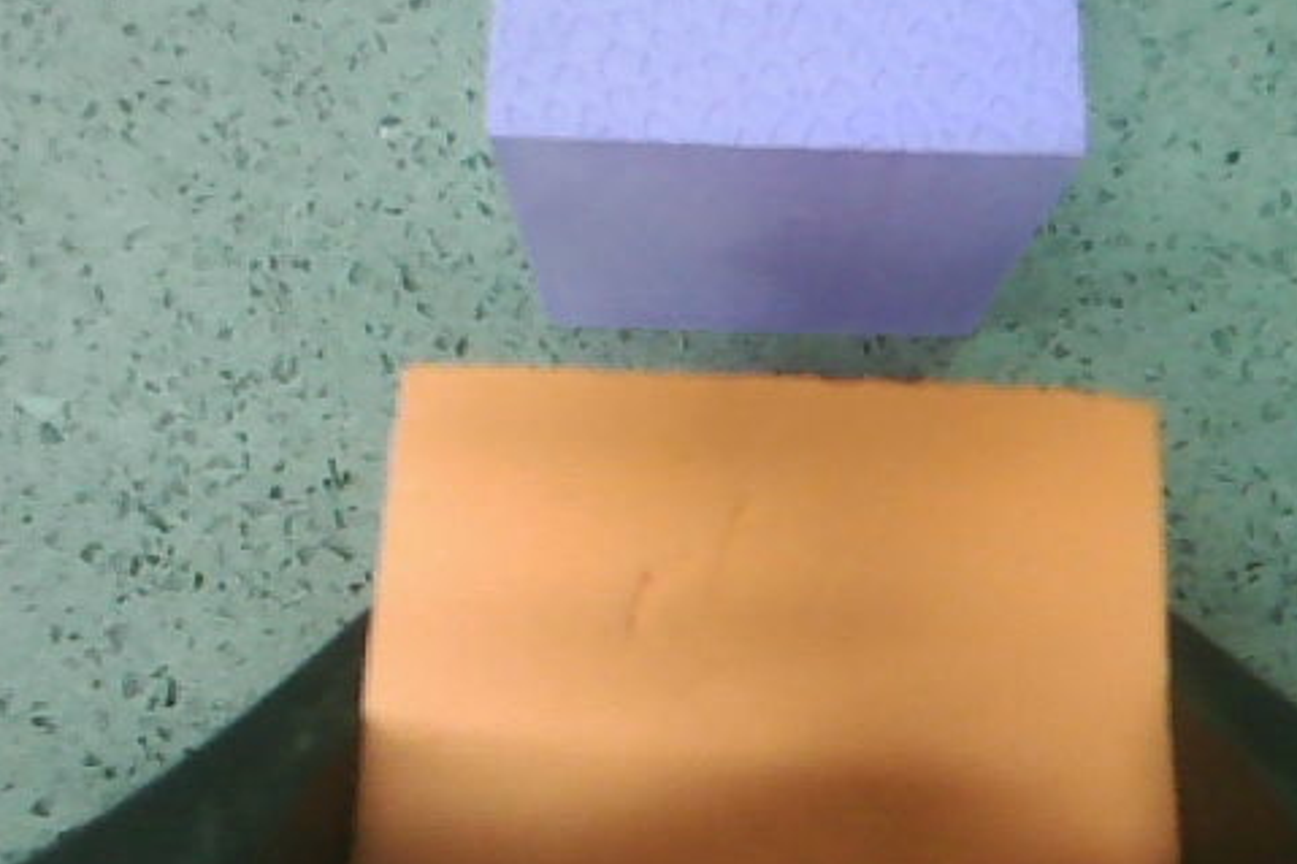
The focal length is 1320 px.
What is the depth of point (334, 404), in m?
0.18
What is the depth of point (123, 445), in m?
0.18
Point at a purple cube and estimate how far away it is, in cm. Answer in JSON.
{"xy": [789, 101], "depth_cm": 13.4}
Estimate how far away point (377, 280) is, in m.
0.19
